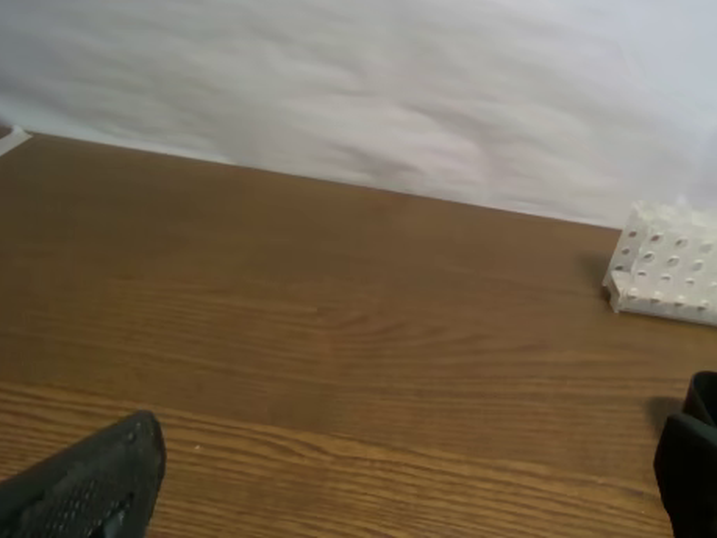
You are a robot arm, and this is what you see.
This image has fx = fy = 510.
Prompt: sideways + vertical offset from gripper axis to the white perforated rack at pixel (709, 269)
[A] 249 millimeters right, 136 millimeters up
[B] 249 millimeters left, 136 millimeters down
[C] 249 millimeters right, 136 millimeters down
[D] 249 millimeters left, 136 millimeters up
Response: [C] 249 millimeters right, 136 millimeters down

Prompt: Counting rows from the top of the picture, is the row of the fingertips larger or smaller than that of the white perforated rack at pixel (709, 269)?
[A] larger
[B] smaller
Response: [A] larger

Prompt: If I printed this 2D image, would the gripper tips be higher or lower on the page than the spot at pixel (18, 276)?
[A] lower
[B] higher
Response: [A] lower

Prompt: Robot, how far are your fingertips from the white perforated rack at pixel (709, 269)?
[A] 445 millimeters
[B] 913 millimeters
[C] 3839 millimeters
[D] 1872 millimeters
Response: [A] 445 millimeters

